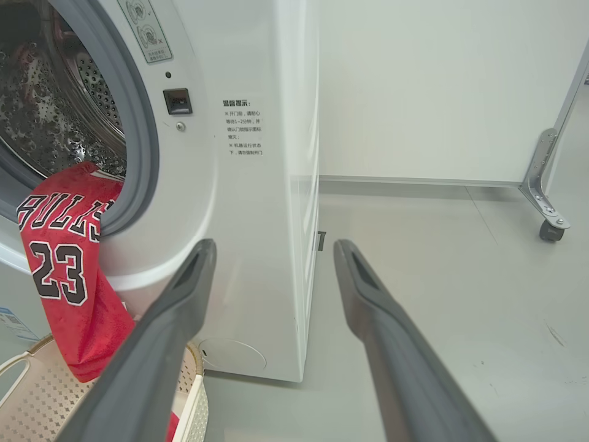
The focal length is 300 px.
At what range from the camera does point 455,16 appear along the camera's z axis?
2.274 feet

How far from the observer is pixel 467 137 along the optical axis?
0.84 meters

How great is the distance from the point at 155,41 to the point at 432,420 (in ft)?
0.94

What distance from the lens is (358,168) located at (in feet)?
3.04

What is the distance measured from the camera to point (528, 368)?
519 millimetres

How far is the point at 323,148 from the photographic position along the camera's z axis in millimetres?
901

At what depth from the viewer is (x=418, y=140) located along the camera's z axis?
0.86 metres

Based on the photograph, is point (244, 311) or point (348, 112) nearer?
point (244, 311)

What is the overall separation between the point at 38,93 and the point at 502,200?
123.0cm

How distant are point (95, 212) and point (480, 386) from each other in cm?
63.7

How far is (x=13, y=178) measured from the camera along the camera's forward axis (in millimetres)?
387

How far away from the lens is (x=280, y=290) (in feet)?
1.16

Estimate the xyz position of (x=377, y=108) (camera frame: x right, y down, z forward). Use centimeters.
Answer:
(21.1, -29.1, 82.2)

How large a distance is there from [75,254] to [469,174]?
0.95 m

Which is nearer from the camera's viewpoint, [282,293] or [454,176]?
[282,293]

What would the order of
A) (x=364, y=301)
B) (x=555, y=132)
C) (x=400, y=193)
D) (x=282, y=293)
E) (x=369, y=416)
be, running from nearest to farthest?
(x=364, y=301), (x=282, y=293), (x=369, y=416), (x=555, y=132), (x=400, y=193)

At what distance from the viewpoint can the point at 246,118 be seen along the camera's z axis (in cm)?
24.3

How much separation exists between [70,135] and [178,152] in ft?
1.68

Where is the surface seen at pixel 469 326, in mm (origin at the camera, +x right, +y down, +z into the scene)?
(338, 204, 595)

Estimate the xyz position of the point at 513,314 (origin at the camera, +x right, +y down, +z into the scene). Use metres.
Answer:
(0.435, 0.186, 0.615)

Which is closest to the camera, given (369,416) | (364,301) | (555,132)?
(364,301)

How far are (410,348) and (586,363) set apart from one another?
27.10 inches

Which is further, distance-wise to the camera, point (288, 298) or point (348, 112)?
point (348, 112)
